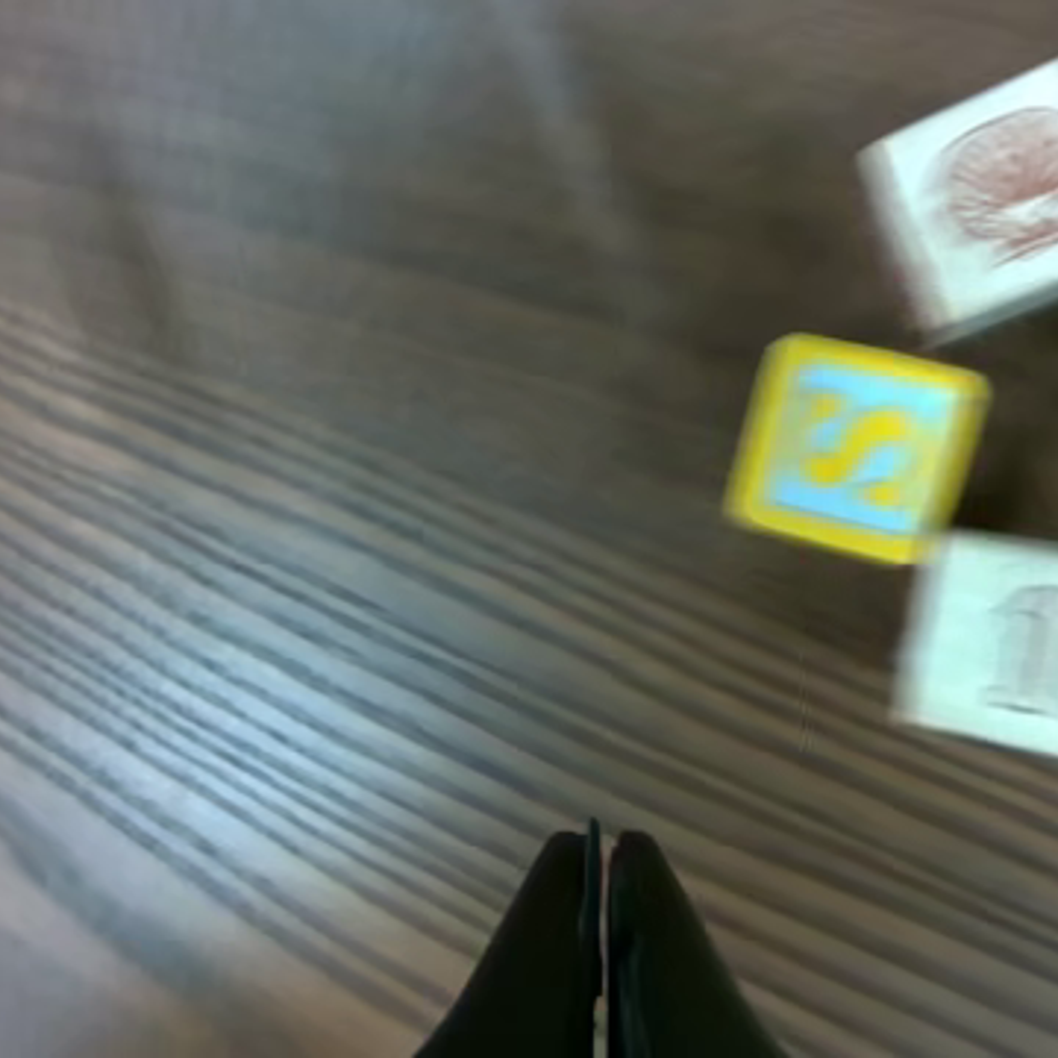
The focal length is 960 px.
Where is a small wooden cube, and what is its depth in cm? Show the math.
Location: (1012, 186)
Edge pixels: (975, 98), (1054, 294)
Span in pixels = √((1054 − 975)² + (294 − 98)²) = 211 px
Physical span ≈ 3.0 cm
Distance = focal length × physical span ÷ span in pixels = 960 × 3.0 ÷ 211 = 13.6 cm
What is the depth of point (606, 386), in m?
0.183
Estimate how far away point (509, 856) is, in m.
0.197
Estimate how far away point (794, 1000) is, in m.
0.182
